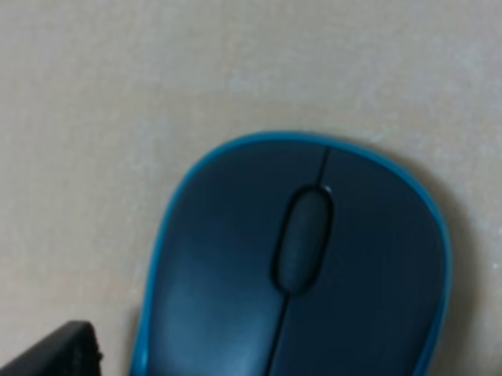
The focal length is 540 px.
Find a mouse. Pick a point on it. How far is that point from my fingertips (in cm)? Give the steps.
Where the fingertips would meet: pixel (308, 360), depth ≈ 12.0 cm
Mouse: pixel (298, 288), depth ≈ 10.6 cm
Forward = object depth − fingertip depth = 10.6 − 12.0 = -1.4 cm
Right of the fingertips ≈ -0.2 cm
Down from the fingertips ≈ -1.7 cm
Total distance = √(forward² + right² + down²) = √((-1.4)² + (-0.2)² + (-1.7)²) = 2.2 cm
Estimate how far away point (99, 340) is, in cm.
14.8
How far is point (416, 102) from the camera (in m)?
0.13
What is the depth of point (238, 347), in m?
0.10
